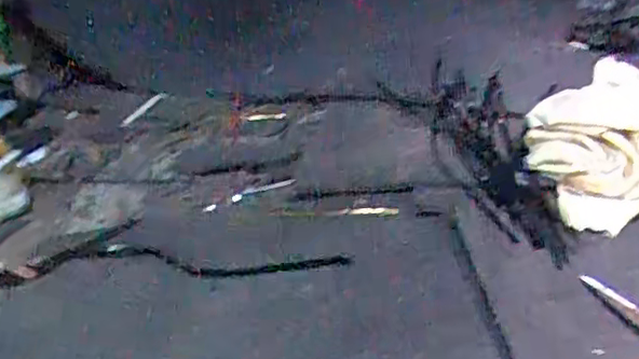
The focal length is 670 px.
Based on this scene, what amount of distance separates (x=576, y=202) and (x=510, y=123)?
227mm

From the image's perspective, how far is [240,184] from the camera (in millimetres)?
1154

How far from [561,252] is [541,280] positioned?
0.056 meters

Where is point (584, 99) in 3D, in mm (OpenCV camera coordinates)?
(417, -126, 1019)

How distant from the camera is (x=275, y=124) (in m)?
1.079

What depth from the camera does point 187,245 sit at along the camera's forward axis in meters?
1.120

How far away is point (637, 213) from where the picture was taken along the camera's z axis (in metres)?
0.914

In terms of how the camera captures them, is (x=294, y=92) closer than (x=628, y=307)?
No

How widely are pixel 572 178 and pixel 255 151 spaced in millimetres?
509

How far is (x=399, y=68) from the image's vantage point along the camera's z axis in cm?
104.2

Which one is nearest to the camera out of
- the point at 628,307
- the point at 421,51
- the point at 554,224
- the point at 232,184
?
the point at 628,307

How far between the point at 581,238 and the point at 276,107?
486 millimetres

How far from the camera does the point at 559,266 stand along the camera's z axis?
84.8 cm

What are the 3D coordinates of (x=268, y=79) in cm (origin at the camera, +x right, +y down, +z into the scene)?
(-7.0, -13.9, 92.5)

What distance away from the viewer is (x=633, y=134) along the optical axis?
986 mm

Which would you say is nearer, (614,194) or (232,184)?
(614,194)

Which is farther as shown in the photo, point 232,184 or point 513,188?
point 232,184

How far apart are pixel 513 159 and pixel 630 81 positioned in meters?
0.244

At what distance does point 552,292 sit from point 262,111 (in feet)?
1.636

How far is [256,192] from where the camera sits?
115.4cm

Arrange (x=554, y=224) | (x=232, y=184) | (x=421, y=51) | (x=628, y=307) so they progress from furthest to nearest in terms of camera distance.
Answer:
(x=232, y=184) > (x=421, y=51) > (x=554, y=224) > (x=628, y=307)

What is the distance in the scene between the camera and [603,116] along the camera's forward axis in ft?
3.303

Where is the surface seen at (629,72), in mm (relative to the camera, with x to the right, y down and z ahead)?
(502, -173, 1044)
